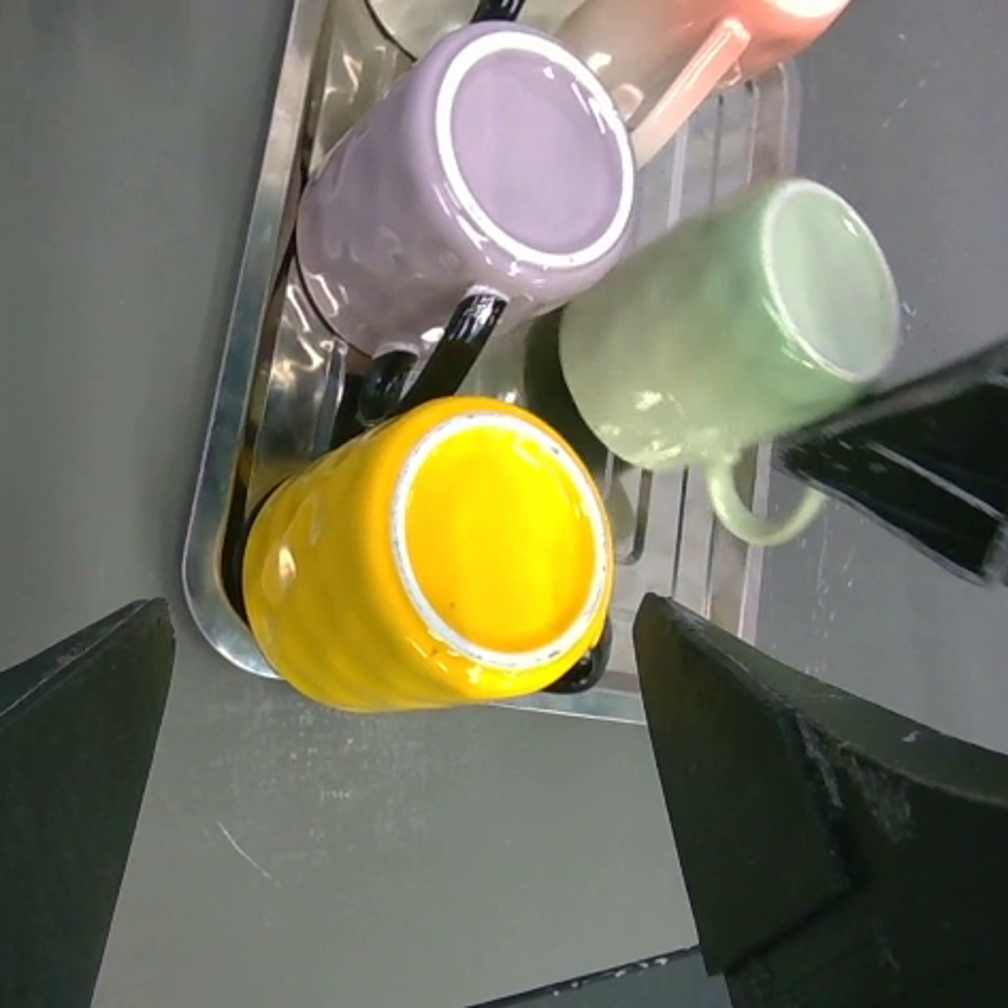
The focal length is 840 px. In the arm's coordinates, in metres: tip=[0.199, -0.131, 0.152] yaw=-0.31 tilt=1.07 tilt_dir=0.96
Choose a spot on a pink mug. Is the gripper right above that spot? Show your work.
Pink mug: pixel (661, 54)
Going straight down, the gripper lands at: (211, 617)
Offset right in the image: about 0.154 m
Offset up in the image: about 0.213 m
Image right, in the arm's axes = (cos(yaw), sin(yaw)) = (cos(-0.31), sin(-0.31)) = (0.952, -0.305)
Image up, in the arm's axes = (-sin(yaw), cos(yaw)) = (0.305, 0.952)
Move = offset right * image right + offset up * image up = 0.154 * (0.952, -0.305) + 0.213 * (0.305, 0.952) = (0.212, 0.156) m
Target = tip + move = (0.199, -0.131) + (0.212, 0.156) = (0.411, 0.025) m
Distance to move = sqrt(0.212^2 + 0.156^2) = 0.263 m
Lined up (within 0.02 m)? 0.263 >= 0.02, so no
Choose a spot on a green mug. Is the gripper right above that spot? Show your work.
Green mug: pixel (746, 324)
Going straight down, the gripper lands at: (211, 617)
Offset right in the image: about 0.145 m
Offset up in the image: about 0.092 m
Image right, in the arm's axes = (cos(yaw), sin(yaw)) = (cos(-0.31), sin(-0.31)) = (0.952, -0.305)
Image up, in the arm's axes = (-sin(yaw), cos(yaw)) = (0.305, 0.952)
Move = offset right * image right + offset up * image up = 0.145 * (0.952, -0.305) + 0.092 * (0.305, 0.952) = (0.166, 0.043) m
Target = tip + move = (0.199, -0.131) + (0.166, 0.043) = (0.365, -0.088) m
Distance to move = sqrt(0.166^2 + 0.043^2) = 0.171 m
Lined up (within 0.02 m)? 0.171 >= 0.02, so no
